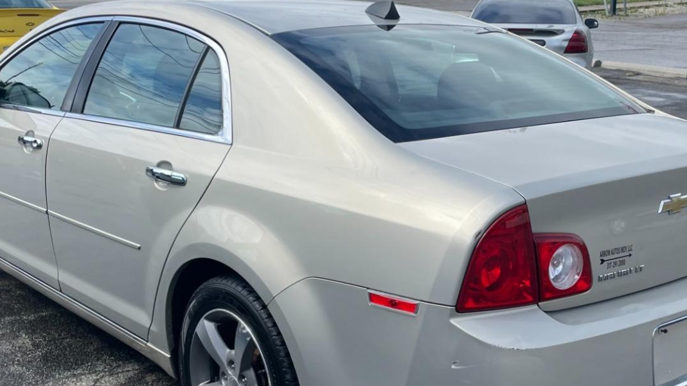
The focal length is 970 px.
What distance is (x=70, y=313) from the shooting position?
516 centimetres

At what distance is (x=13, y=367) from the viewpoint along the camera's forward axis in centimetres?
441

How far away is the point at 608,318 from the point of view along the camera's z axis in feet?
8.79

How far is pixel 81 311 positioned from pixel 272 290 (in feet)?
5.04

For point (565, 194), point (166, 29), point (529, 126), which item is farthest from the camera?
point (166, 29)

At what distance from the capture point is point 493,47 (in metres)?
3.97

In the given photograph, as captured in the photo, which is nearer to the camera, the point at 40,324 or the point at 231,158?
the point at 231,158

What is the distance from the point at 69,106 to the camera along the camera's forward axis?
4169mm

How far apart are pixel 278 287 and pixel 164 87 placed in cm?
114

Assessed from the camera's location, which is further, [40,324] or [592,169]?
[40,324]

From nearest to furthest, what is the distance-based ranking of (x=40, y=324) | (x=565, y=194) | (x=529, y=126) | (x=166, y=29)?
(x=565, y=194), (x=529, y=126), (x=166, y=29), (x=40, y=324)

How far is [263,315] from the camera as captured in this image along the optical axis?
9.76 ft

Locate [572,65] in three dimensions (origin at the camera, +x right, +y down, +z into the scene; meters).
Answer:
(0.99, -0.55, 4.13)

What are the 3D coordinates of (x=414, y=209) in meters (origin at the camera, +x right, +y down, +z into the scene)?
(0.19, 0.05, 2.62)

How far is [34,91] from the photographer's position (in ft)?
14.9

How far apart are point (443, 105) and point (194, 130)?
2.87ft

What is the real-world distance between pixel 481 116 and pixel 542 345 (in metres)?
1.00

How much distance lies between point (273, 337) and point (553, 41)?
1155cm

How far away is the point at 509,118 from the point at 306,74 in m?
0.70

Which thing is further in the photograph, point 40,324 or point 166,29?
point 40,324

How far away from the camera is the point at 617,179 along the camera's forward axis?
8.98 feet

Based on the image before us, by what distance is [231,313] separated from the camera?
10.3 feet

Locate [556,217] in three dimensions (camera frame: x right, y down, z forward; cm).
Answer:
(58, 7, 261)
